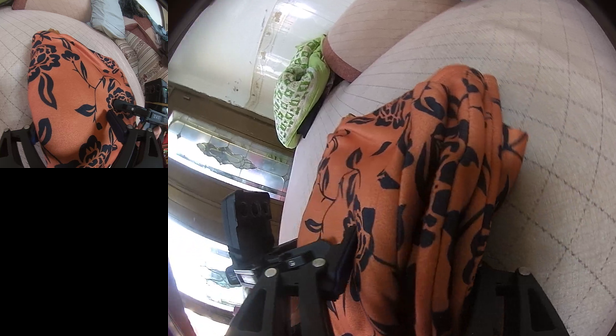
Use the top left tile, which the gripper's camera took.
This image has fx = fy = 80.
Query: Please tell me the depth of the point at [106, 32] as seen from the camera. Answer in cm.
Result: 41
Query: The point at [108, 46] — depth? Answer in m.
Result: 0.43
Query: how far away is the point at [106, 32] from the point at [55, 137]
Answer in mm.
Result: 548
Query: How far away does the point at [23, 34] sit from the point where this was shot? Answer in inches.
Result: 5
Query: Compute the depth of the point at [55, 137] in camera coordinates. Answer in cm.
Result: 6
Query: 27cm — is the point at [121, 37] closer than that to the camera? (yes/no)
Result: no
